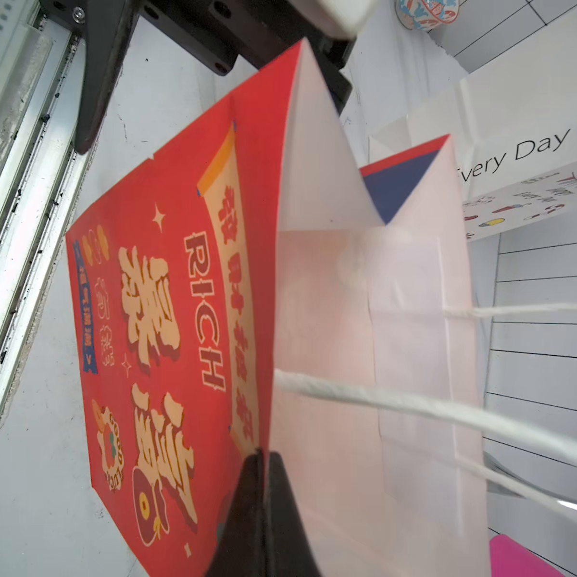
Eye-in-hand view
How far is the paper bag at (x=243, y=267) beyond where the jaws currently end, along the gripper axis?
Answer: 1.8 cm
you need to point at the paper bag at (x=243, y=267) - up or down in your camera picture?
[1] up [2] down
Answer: [1]
